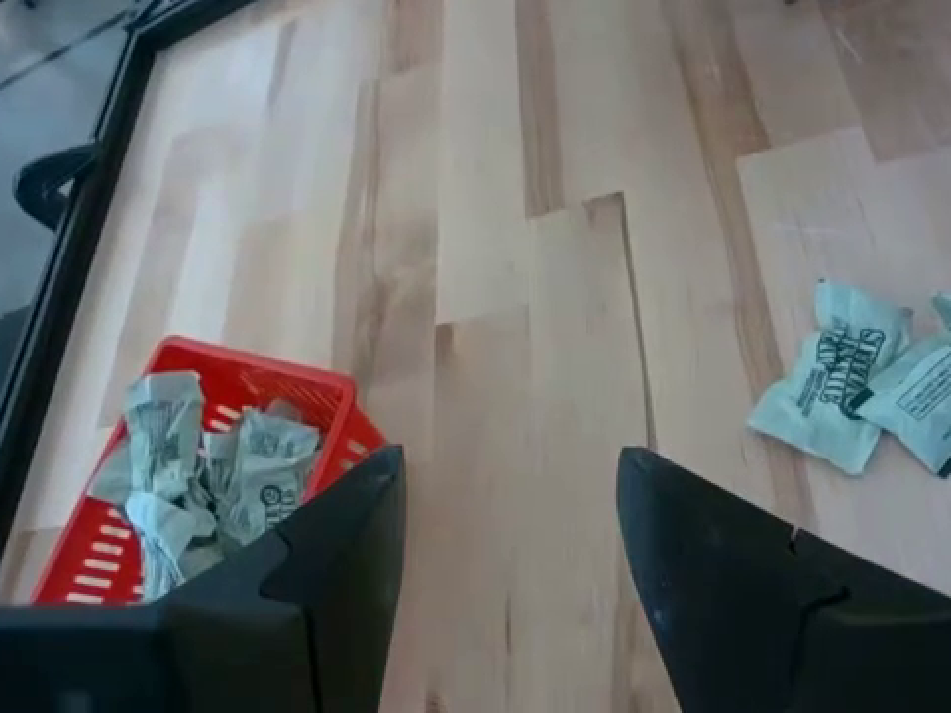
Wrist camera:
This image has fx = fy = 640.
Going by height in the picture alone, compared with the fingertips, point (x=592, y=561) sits lower.
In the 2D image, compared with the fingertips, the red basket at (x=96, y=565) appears lower.
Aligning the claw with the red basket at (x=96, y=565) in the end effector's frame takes 16 centimetres to the left and 11 centimetres down.
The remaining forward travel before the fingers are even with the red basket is 12 centimetres.
